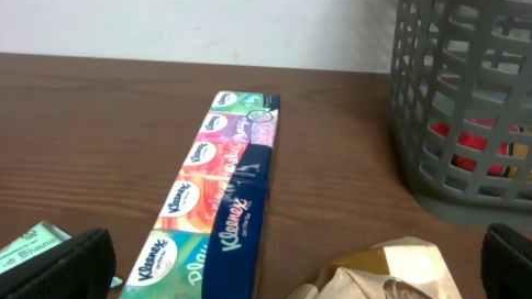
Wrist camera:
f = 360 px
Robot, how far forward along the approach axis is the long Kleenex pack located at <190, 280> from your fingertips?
approximately 7.6 centimetres

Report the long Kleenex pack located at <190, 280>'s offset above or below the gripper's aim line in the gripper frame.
down: 10.2 centimetres

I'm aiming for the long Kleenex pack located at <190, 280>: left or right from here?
left

